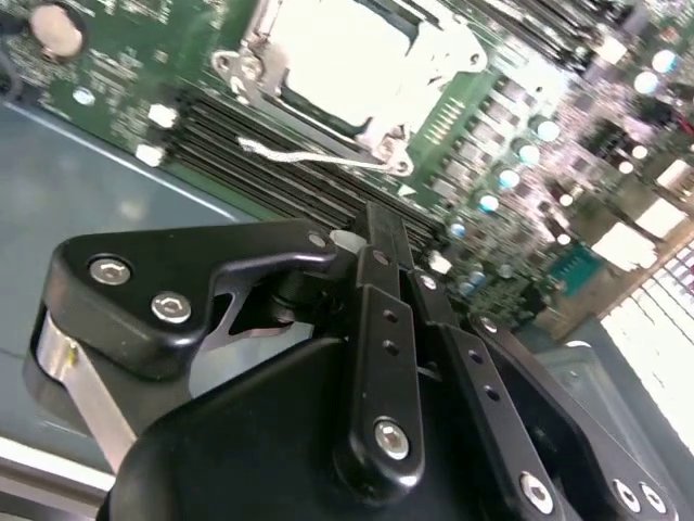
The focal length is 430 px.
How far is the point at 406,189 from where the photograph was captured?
0.708ft

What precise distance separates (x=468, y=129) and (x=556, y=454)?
14.7cm

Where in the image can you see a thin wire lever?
(315, 157)

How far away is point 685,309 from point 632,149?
7.3cm

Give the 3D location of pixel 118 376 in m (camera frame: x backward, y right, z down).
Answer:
(-0.069, -0.036, 0.019)

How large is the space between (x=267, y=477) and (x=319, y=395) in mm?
18

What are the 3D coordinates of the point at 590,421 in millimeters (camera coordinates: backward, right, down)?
(-94, 54, 36)

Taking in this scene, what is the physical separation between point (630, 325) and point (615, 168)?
74 mm

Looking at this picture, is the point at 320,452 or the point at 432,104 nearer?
the point at 320,452

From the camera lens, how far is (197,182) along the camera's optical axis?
21.8cm

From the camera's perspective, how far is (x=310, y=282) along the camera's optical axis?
10.8 centimetres

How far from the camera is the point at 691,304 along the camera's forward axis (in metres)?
0.171

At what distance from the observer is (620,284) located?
20.5cm

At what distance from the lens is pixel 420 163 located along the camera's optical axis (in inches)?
8.19

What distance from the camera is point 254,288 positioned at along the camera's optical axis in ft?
0.358

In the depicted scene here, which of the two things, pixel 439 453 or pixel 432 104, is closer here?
pixel 439 453

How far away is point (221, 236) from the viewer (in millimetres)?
96

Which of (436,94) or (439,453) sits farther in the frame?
(436,94)
